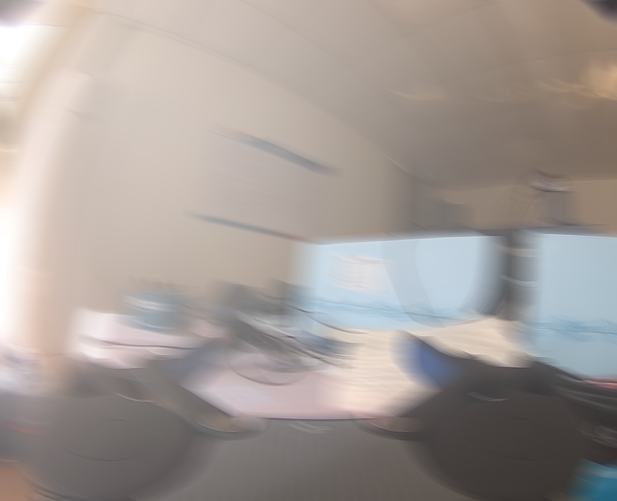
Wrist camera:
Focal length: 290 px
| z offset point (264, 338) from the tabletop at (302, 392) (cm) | 11 |
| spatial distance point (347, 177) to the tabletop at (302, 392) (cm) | 273 |
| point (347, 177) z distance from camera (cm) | 293 |
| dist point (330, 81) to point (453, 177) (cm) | 249 |
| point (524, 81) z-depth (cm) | 159 |
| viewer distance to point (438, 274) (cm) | 46 |
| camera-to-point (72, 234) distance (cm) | 136 |
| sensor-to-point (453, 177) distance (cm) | 383 |
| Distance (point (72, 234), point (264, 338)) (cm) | 164 |
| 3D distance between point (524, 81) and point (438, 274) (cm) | 240 |
